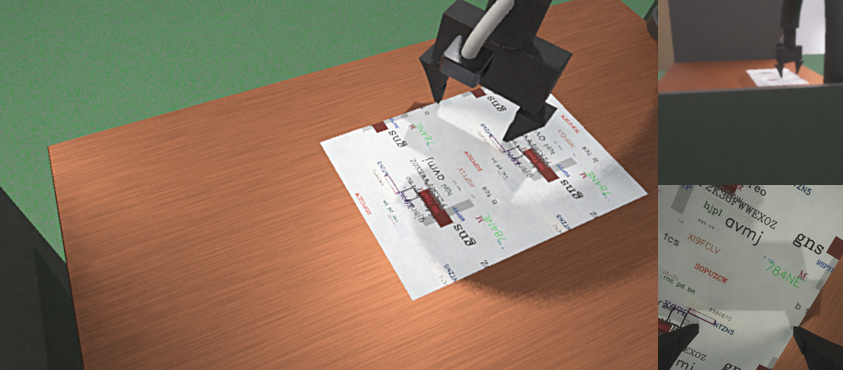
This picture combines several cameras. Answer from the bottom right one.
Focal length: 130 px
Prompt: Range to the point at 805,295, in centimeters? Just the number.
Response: 11.9

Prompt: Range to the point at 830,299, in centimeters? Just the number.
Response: 11.9

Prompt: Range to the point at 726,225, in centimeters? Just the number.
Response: 11.6

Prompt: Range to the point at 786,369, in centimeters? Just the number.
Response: 12.9

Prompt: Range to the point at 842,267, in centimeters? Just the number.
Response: 11.5

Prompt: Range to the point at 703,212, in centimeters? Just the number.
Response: 11.5

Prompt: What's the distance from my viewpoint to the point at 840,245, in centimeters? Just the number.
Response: 11.3

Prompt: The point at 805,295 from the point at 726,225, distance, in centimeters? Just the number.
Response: 9.3

